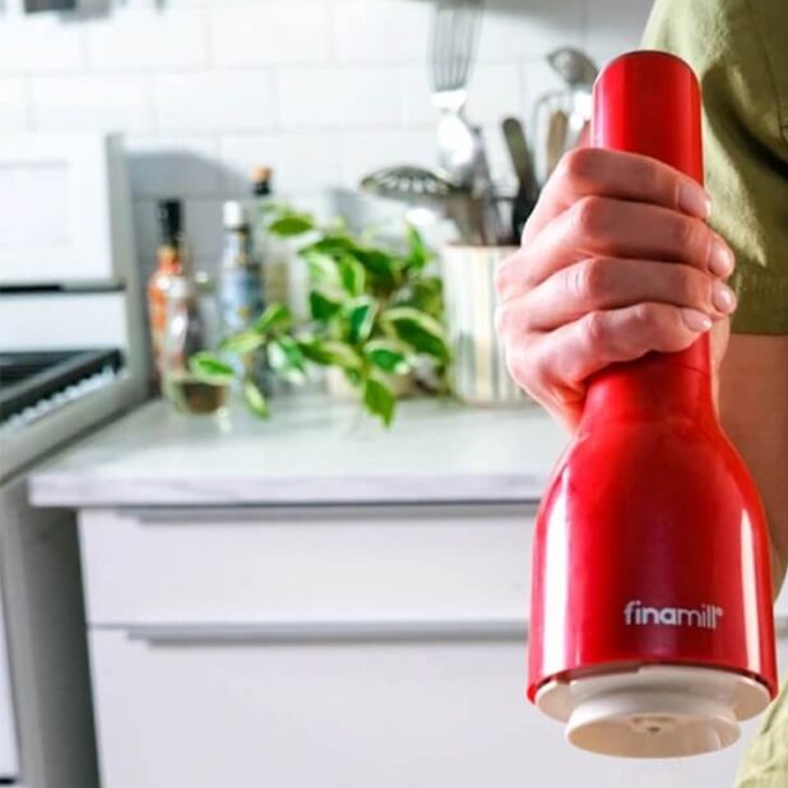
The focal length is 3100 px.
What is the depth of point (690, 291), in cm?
98.3
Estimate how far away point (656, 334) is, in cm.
97.0
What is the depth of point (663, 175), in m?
0.980
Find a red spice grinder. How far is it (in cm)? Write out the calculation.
Position in the image: (652, 515)
Opposite edges: (647, 50), (652, 755)
Span in pixels = √((652 - 647)² + (755 - 50)²) = 705 px
True span ≈ 21.1 cm
Depth = focal length × true span / span in pixels = 3100 × 21.1 / 705 = 92.8 cm
